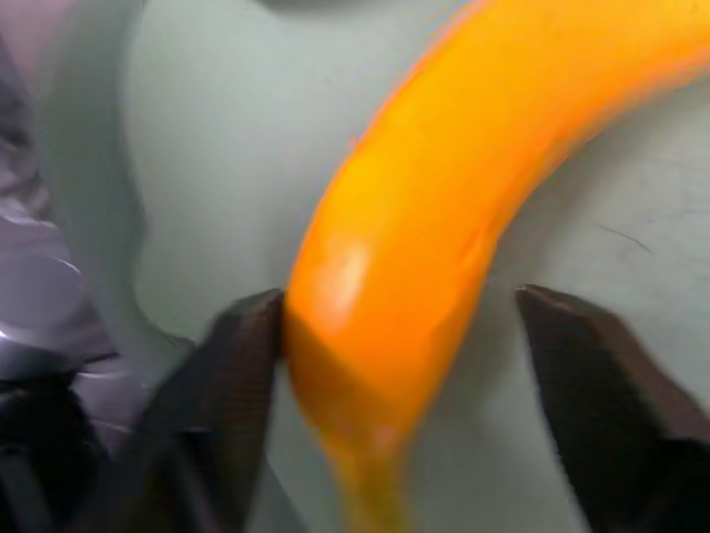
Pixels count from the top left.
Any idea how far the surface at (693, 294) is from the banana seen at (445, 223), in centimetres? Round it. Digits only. 7
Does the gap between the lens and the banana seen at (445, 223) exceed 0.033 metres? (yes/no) Yes
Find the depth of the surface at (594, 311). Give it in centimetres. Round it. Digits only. 8
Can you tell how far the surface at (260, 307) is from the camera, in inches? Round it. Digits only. 3
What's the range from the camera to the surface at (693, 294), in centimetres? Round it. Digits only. 11
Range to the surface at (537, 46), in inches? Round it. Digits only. 3
